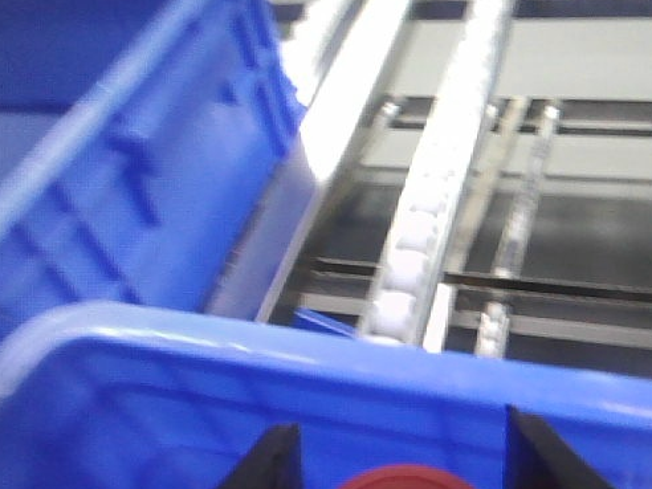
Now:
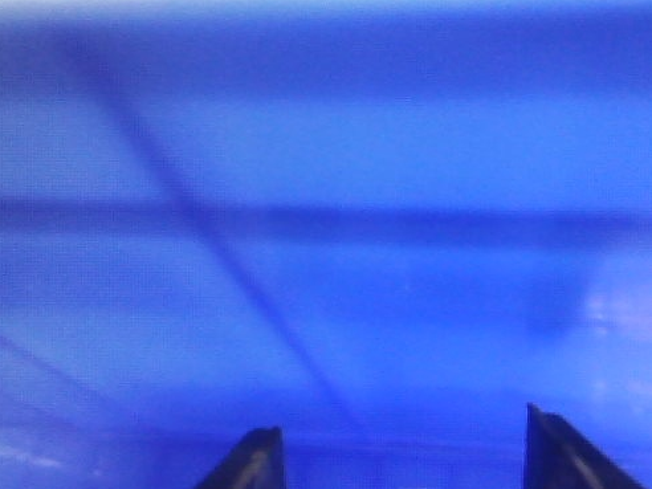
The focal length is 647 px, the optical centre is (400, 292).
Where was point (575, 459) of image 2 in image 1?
on the gripper
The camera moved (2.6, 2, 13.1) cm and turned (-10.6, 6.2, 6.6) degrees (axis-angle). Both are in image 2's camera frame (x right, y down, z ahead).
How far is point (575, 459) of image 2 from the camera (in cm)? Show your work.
In image 1: it moves with the camera, so can't triangulate
Depth: about 10.0 cm
